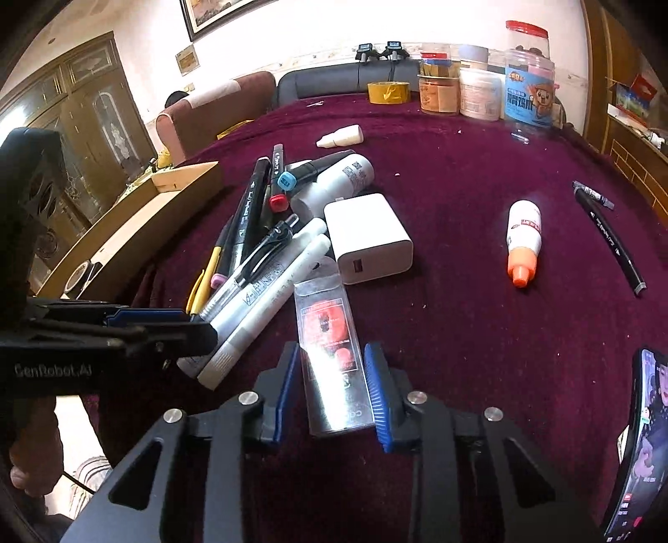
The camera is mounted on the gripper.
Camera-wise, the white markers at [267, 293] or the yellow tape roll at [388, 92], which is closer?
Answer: the white markers
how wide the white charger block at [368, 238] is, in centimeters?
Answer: roughly 4 centimeters
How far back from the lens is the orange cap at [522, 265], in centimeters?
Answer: roughly 13 centimeters
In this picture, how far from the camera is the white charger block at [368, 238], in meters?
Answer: roughly 0.15 meters
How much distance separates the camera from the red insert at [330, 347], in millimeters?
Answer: roughly 122 millimeters
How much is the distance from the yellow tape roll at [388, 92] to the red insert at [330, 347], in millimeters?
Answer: roughly 602 millimeters
